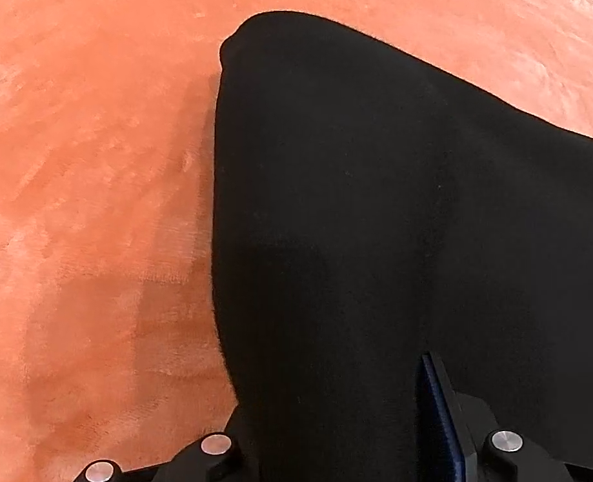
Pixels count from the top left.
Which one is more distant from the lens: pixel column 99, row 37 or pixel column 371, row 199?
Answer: Pixel column 99, row 37
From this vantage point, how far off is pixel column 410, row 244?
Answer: Approximately 134 mm
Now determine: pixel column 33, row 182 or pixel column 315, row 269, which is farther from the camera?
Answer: Pixel column 33, row 182
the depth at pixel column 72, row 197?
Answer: Approximately 158 mm
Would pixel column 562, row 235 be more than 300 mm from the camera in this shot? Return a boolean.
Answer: False
